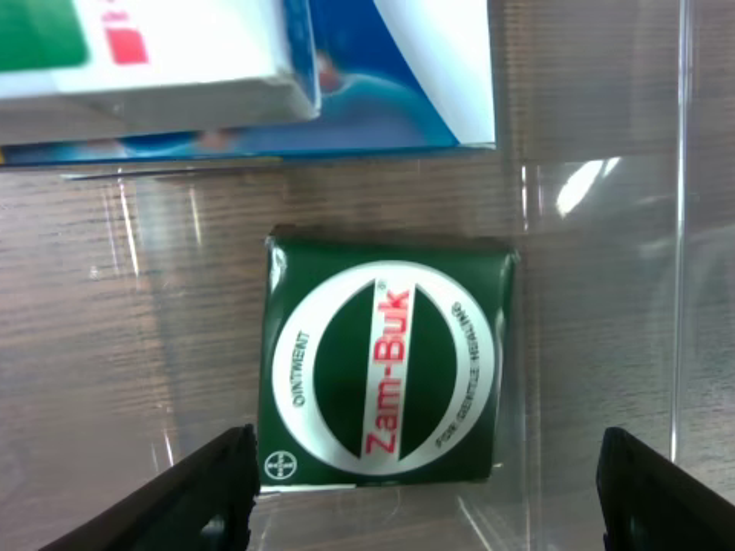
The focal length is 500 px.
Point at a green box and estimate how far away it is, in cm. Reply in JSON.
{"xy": [388, 314], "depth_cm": 11.9}
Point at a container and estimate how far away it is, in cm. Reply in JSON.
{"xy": [691, 185], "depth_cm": 16.6}
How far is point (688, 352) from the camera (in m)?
0.176
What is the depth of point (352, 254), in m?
0.116
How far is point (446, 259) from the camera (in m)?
0.120
